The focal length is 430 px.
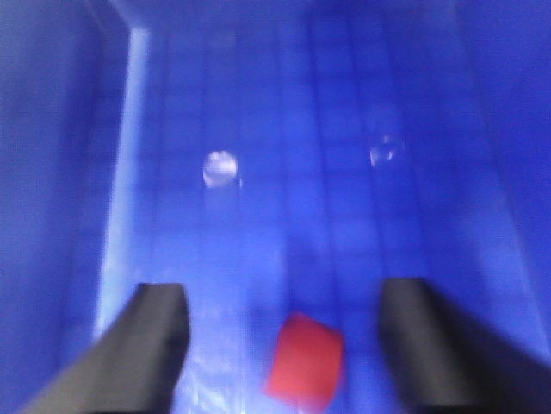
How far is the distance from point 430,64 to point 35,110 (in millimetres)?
301

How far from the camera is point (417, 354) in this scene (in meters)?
0.086

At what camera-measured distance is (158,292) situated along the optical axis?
10.4 cm

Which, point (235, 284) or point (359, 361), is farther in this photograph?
point (235, 284)

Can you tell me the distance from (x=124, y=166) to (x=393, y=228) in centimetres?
21.1

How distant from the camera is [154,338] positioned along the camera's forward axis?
0.090 metres

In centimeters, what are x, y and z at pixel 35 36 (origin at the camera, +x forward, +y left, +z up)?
(27.9, 15.6, 10.3)

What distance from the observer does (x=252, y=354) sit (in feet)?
0.896

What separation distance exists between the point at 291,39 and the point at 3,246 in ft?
0.901

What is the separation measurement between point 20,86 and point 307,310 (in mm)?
229

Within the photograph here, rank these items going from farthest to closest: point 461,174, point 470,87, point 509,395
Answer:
point 470,87
point 461,174
point 509,395

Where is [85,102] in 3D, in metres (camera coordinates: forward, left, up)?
(0.336, 0.149, 0.072)

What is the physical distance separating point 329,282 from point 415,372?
0.208m

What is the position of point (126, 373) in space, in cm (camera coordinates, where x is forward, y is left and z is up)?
(8.0, 2.8, -3.4)

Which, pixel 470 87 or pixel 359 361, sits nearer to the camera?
pixel 359 361

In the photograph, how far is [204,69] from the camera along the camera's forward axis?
373mm

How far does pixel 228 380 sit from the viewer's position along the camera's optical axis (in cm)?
26.8

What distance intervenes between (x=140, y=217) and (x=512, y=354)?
0.919ft

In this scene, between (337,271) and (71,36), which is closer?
(337,271)

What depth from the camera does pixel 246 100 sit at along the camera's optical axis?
1.170 feet

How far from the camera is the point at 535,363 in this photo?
3.02 inches

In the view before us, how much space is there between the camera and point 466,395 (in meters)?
0.072

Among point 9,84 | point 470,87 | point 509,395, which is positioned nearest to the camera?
point 509,395
